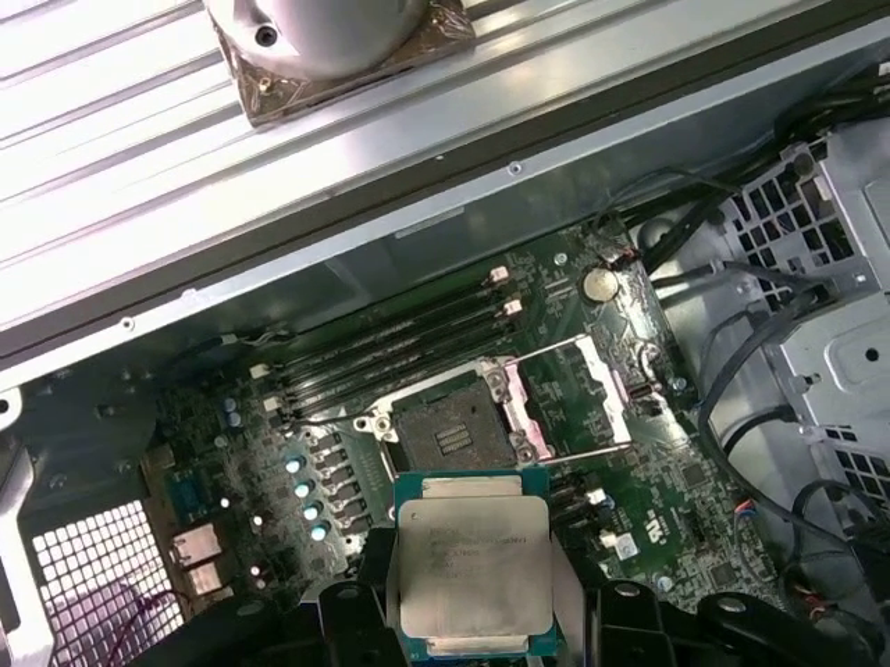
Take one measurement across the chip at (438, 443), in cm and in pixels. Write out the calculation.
Physical span ≈ 6.5 cm
Edges: (395, 460), (501, 420)
Span in the image = sqrt((501 - 395)^2 + (460 - 420)^2) = 113 px
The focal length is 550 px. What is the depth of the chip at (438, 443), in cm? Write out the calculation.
Depth = focal length * physical span / span in the image = 550 * 6.5 / 113 = 31.6 cm
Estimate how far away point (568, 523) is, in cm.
31.3
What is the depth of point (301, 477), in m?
0.322
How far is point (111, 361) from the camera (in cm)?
23.9
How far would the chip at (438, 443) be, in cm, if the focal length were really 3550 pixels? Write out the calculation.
Depth = focal length * physical span / span in the image = 3550 * 6.5 / 113 = 204.2 cm
